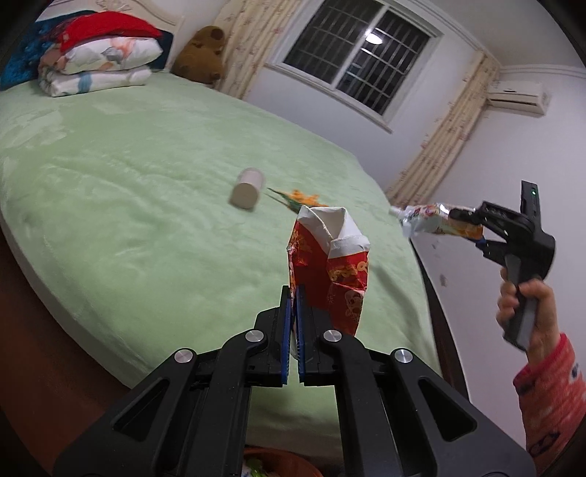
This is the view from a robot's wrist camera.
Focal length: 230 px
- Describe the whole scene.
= A gripper in the foreground holds a crumpled red and white wrapper in front of a bed with a pale green cover. A few small items lie on the bed, with folded bedding and a brown stuffed toy at its far end. On the right, a person's hand holds another black gripper that is also gripping a wrapper.
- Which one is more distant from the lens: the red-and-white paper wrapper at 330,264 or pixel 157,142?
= pixel 157,142
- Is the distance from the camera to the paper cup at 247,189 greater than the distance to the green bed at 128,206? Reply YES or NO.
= YES
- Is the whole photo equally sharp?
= No, the hand-held gripper on the right looks blurred, while the gripper in front is sharper.
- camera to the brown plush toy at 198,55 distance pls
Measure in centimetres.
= 150.5
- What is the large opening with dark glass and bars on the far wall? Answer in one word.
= Window
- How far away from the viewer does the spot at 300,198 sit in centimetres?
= 44.2
